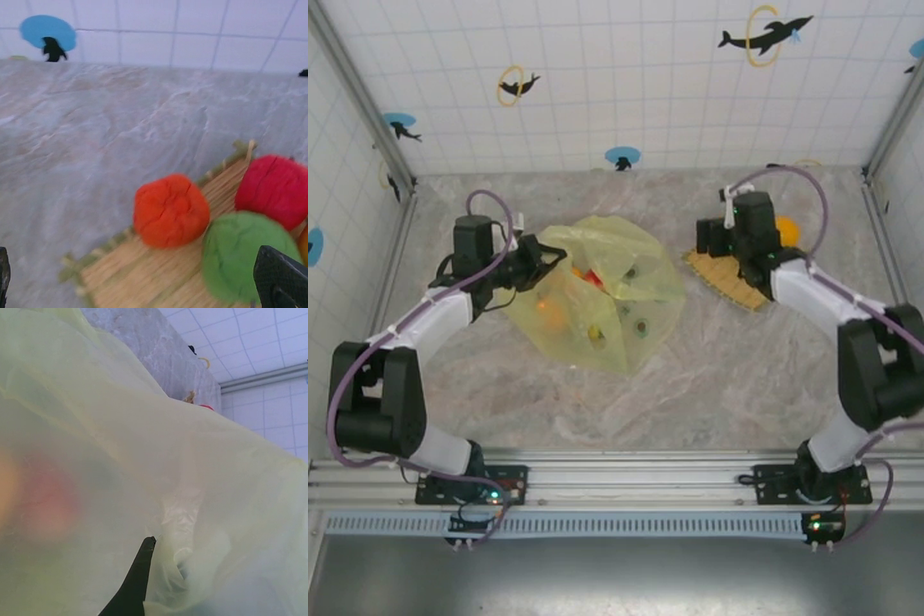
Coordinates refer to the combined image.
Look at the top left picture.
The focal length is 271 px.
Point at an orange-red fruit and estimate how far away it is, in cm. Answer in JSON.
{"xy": [170, 210], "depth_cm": 20.5}
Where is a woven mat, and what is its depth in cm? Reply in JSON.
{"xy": [168, 287], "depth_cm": 22.5}
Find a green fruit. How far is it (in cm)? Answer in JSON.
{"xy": [242, 255], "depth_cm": 17.4}
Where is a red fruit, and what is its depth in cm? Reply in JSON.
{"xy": [277, 189], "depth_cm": 20.3}
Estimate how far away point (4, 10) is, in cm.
38.1
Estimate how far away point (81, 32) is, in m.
0.388
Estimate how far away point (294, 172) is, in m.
0.205
